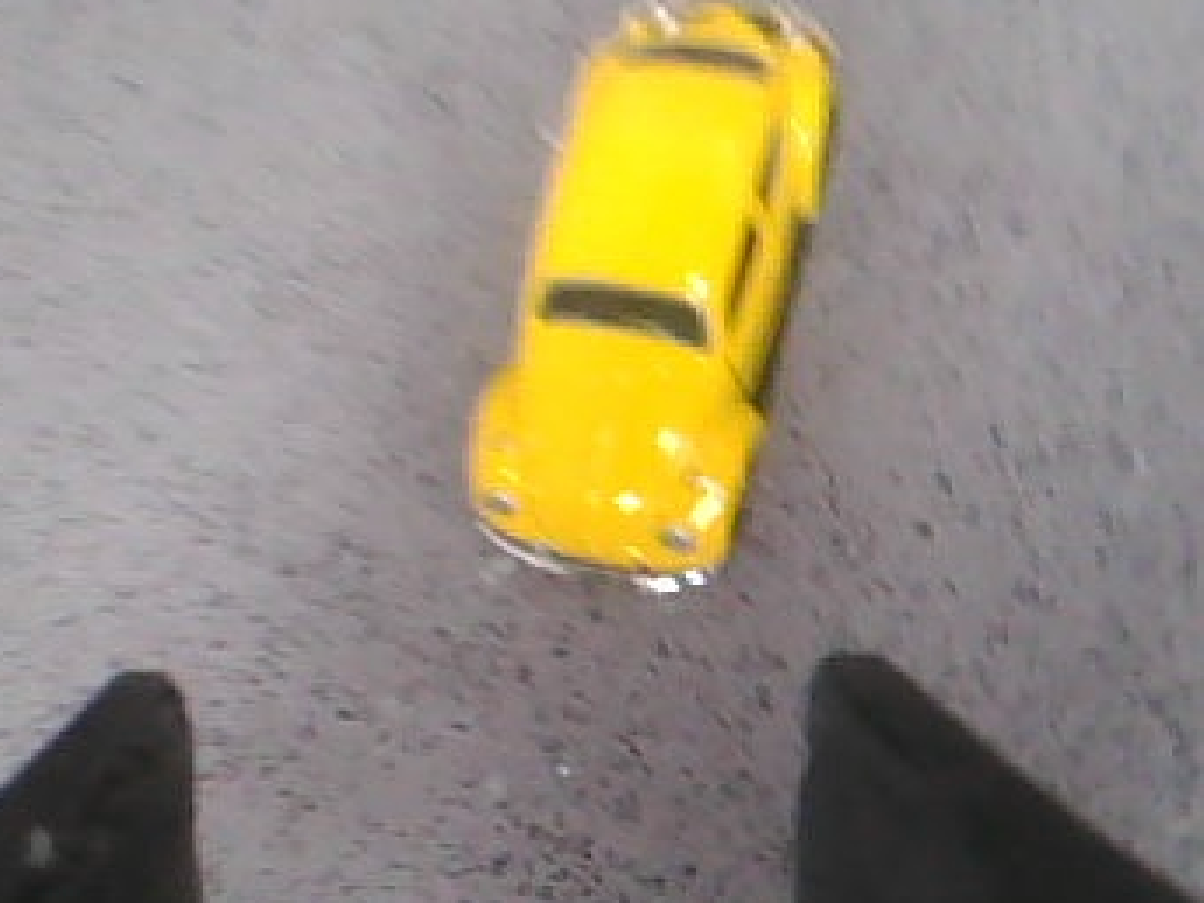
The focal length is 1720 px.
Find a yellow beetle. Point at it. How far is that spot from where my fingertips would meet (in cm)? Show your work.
Where the fingertips would meet: pixel (475, 868), depth ~ 11.6 cm
Yellow beetle: pixel (624, 414), depth ~ 28.6 cm
Ahead = object depth - fingertip depth = 28.6 - 11.6 = 17.0 cm
Right of the fingertips ~ 2.4 cm
Down from the fingertips ~ -2.7 cm
Distance = sqrt(ahead**2 + right**2 + down**2) = sqrt(17.0**2 + 2.4**2 + (-2.7)**2) = 17.4 cm
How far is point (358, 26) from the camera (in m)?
0.362
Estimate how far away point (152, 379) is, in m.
0.343
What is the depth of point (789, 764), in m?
0.291
